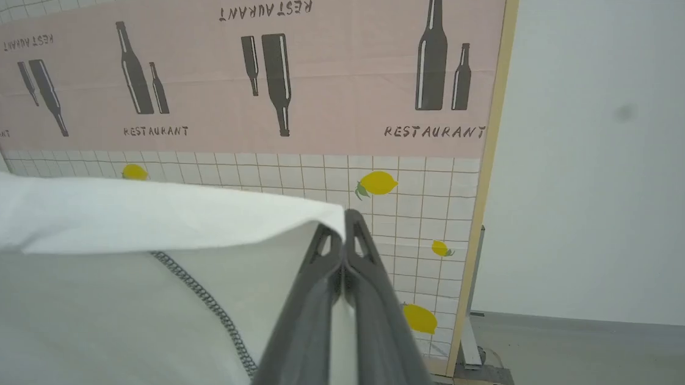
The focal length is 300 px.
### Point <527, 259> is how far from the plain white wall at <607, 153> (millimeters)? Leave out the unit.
313

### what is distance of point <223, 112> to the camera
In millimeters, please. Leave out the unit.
575

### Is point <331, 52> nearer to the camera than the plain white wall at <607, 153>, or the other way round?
point <331, 52>

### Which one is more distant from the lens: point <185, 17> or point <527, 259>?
point <527, 259>

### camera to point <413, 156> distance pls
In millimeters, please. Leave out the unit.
556

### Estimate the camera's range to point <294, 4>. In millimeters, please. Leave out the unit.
480

